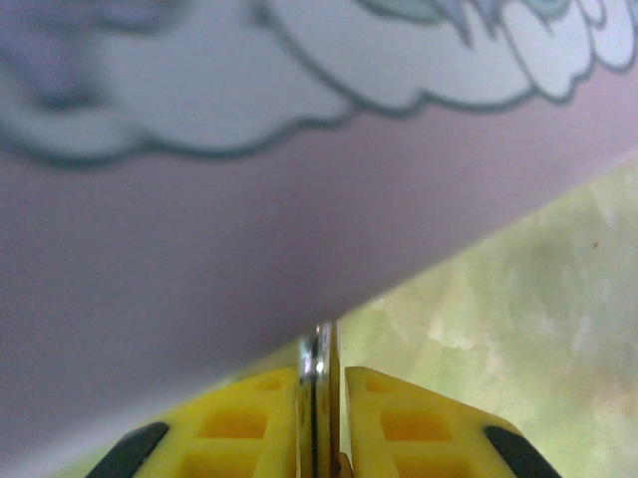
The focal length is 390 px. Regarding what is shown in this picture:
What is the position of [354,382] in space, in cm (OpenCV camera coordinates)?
(0.7, 3.0, 8.0)

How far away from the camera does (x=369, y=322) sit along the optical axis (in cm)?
11.3

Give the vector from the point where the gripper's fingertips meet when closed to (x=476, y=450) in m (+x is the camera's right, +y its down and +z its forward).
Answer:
(0.022, 0.001, -0.038)

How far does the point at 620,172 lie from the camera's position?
0.22 m

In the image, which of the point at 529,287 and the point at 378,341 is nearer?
the point at 378,341

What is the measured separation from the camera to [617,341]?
0.19 meters

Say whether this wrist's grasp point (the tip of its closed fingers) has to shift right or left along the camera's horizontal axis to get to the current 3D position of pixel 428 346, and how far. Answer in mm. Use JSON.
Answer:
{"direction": "right", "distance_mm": 33}

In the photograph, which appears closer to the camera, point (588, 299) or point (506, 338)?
point (506, 338)

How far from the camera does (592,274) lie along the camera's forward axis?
0.18m

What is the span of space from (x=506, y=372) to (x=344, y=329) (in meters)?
0.07

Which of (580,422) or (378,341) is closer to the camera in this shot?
(378,341)

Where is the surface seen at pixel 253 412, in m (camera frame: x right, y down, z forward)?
(-0.012, 0.031, 0.070)

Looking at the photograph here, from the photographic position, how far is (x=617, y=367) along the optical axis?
0.18 meters

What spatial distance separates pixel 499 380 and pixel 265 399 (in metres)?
0.10

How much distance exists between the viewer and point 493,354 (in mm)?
139

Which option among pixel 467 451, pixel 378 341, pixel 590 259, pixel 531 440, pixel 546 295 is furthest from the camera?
pixel 590 259

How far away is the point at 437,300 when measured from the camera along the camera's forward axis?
0.13m

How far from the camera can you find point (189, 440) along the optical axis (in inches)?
2.34

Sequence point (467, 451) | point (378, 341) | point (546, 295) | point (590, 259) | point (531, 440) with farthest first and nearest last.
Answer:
1. point (590, 259)
2. point (546, 295)
3. point (531, 440)
4. point (378, 341)
5. point (467, 451)

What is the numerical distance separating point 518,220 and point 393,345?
0.08 metres

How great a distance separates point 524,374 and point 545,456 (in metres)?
0.03

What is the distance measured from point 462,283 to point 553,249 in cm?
6.4

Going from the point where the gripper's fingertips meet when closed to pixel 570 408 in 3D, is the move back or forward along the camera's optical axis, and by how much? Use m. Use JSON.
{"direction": "forward", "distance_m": 0.062}

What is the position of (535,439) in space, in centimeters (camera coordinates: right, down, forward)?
(8.0, 7.4, 14.3)

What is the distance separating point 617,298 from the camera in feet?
0.64

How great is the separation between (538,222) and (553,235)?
0.01 m

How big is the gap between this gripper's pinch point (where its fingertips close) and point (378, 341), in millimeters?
25
